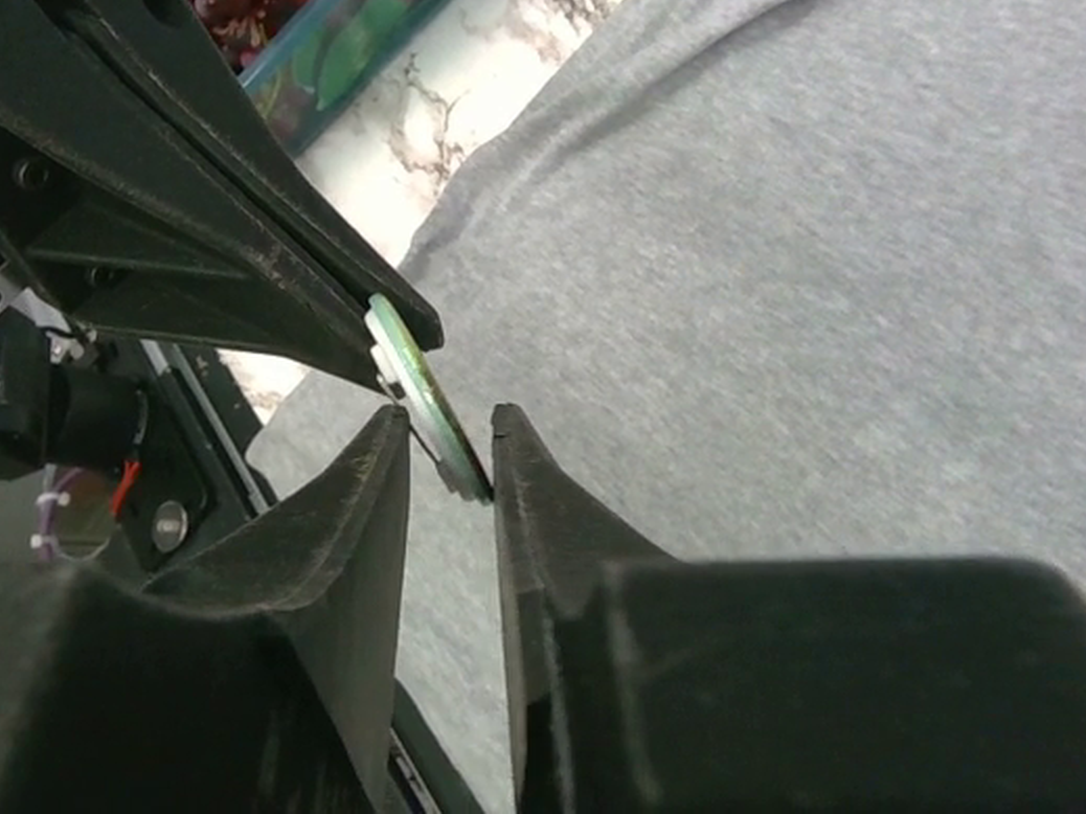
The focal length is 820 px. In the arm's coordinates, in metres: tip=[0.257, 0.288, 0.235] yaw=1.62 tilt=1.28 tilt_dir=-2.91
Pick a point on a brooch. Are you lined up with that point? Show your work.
Brooch: pixel (427, 392)
Spot straight below the gripper: (449, 424)
Offset right in the image ≈ 0.001 m
Offset up in the image ≈ 0.004 m
Image right, in the arm's axes = (cos(yaw), sin(yaw)) = (cos(1.62), sin(1.62)) = (-0.049, 0.999)
Image up, in the arm's axes = (-sin(yaw), cos(yaw)) = (-0.999, -0.049)
Move = offset right * image right + offset up * image up = 0.001 * (-0.049, 0.999) + 0.004 * (-0.999, -0.049) = (-0.004, 0.001) m
Goal = tip + move = (0.257, 0.288) + (-0.004, 0.001) = (0.253, 0.289) m
Distance to move = sqrt((-0.004)^2 + 0.001^2) = 0.004 m
Lined up (within 0.02 m)? 0.004 < 0.02, so yes
